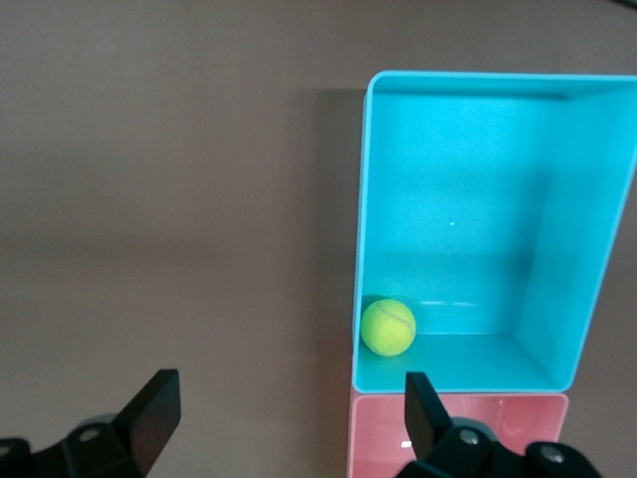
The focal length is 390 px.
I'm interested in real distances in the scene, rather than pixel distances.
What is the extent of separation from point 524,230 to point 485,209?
5.7cm

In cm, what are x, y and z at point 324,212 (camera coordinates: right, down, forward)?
(0.4, -3.2, 43.8)

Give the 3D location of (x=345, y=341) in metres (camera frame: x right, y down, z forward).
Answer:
(0.032, 0.130, 0.499)

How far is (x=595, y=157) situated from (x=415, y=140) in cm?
17.8

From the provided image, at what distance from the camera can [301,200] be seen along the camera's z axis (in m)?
0.43

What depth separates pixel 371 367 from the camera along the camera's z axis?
1.462 feet

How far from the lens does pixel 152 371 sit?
50.9cm

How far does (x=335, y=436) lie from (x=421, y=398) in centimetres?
48.8

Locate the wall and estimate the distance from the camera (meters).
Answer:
[360, 220], 0.332 meters

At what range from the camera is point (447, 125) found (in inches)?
16.16

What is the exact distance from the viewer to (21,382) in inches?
20.08

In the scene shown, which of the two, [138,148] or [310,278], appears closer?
[138,148]

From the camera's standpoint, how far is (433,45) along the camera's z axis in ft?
1.25

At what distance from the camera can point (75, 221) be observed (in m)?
0.43

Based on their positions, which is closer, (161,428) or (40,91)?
(161,428)

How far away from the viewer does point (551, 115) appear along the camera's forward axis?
1.340 feet

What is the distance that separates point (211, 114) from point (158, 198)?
0.368 ft
